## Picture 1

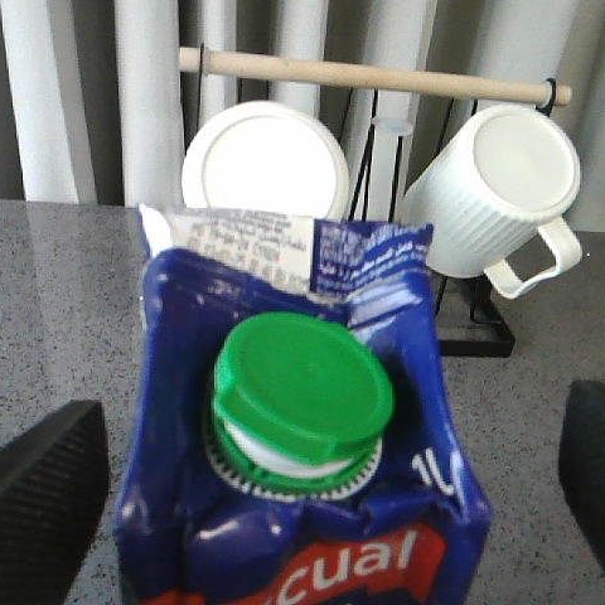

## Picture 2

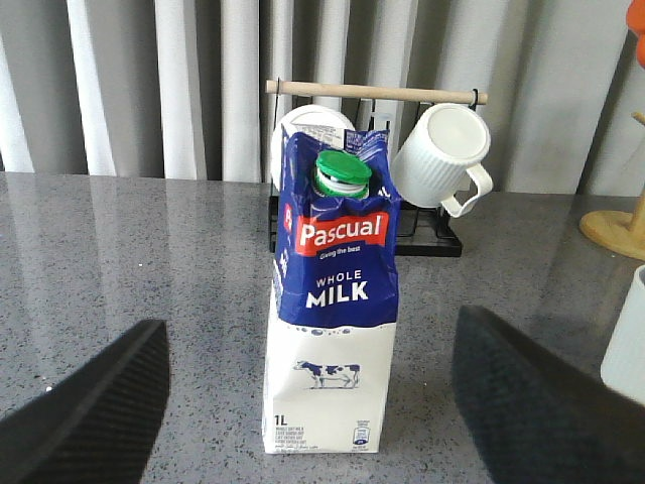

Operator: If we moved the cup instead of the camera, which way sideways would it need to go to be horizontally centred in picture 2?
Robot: Left.
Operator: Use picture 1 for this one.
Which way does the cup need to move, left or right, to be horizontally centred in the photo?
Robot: Left.
